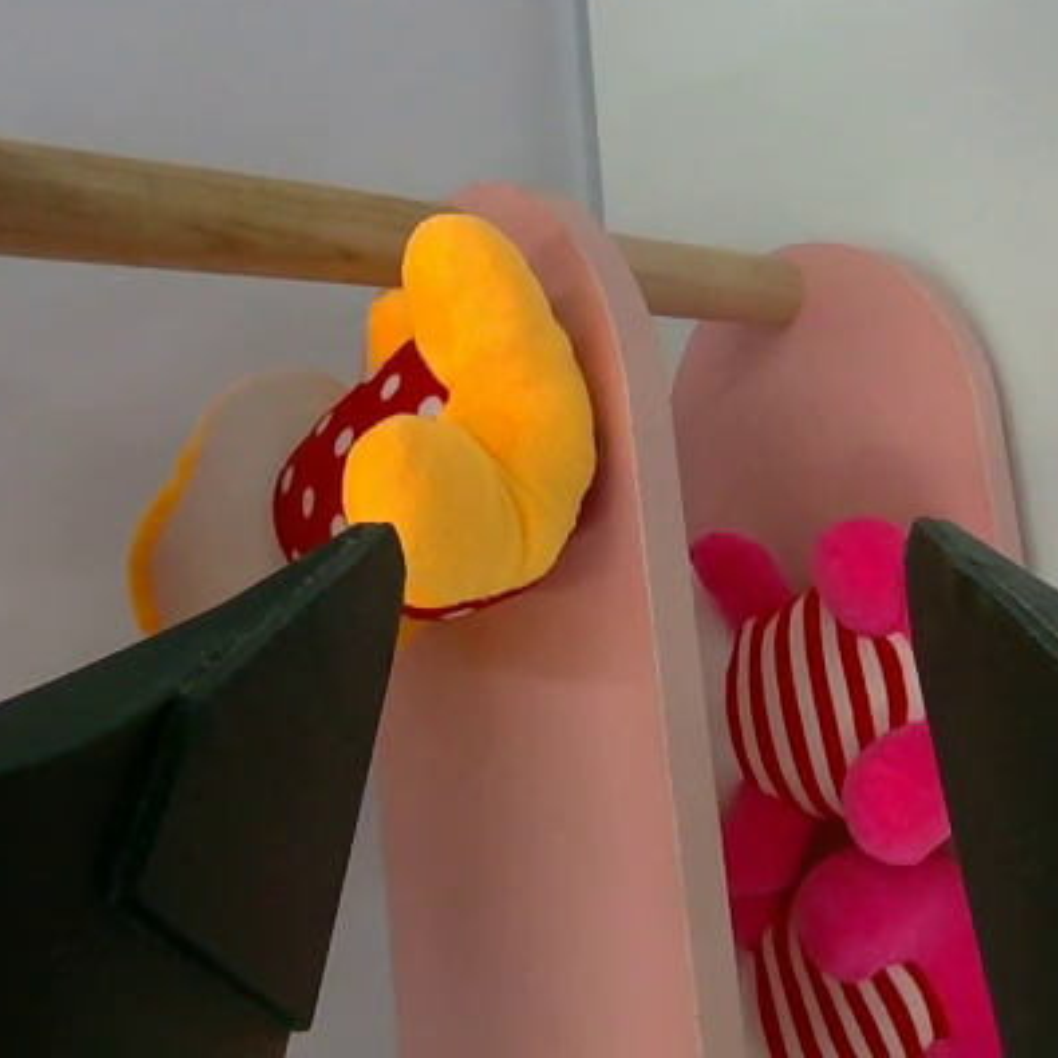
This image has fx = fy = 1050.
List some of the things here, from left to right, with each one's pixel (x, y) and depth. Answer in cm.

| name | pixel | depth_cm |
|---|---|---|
| yellow plush toy | [467, 432] | 25.3 |
| pink striped plush toy | [845, 877] | 34.8 |

